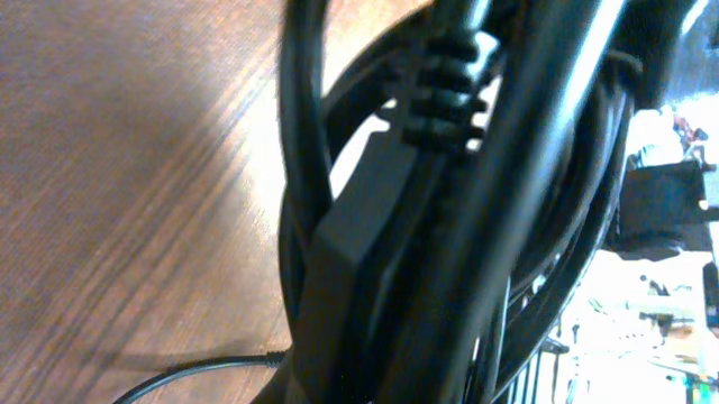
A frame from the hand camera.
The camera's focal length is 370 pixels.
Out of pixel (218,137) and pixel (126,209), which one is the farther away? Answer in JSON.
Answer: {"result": "pixel (218,137)"}
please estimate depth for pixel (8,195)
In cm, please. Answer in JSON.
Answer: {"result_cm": 16.1}
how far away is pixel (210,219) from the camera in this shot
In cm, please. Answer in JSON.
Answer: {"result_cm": 21.4}
